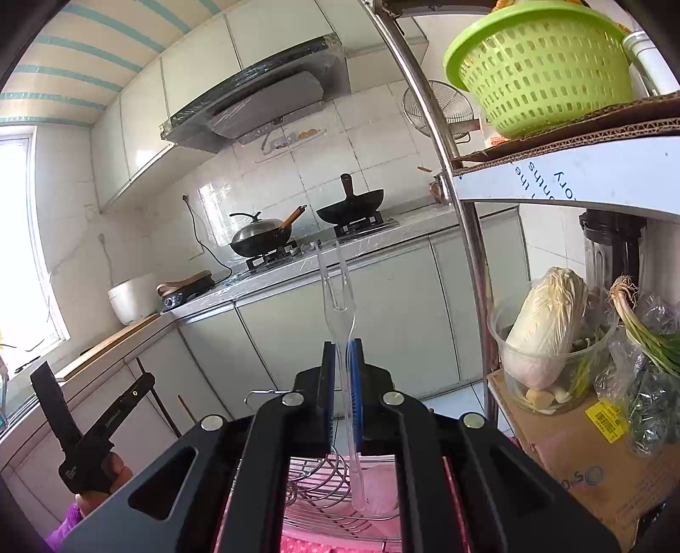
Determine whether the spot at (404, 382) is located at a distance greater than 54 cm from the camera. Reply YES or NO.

YES

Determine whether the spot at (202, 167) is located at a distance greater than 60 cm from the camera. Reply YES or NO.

YES

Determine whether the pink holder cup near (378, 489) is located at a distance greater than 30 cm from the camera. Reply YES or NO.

NO

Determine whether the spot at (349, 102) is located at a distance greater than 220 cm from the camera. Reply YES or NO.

NO

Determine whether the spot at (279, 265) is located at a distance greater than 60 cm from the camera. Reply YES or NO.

YES

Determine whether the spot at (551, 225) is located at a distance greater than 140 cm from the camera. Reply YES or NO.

NO

